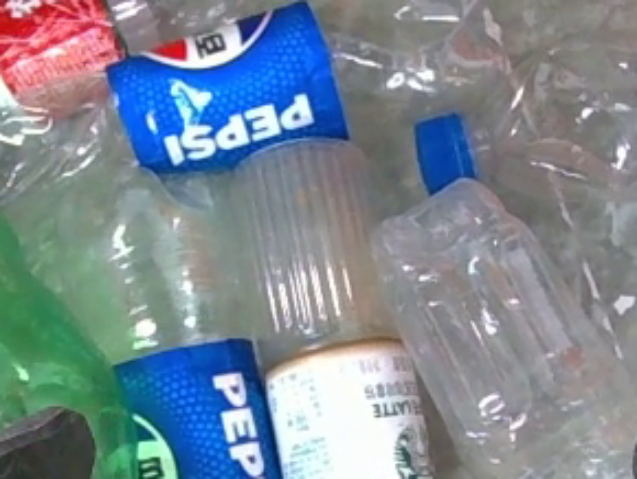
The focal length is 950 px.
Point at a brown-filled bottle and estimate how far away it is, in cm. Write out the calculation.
Position in the image: (339, 383)
Opposite edges: (268, 397), (412, 369)
Span in the image = sqrt((412 - 268)**2 + (397 - 369)**2) = 147 px
True span ~ 5.0 cm
Distance from the camera = focal length * true span / span in the image = 950 * 5.0 / 147 = 32.3 cm
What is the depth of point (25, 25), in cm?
34.0
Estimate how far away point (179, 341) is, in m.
0.327
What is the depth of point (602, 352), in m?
0.365
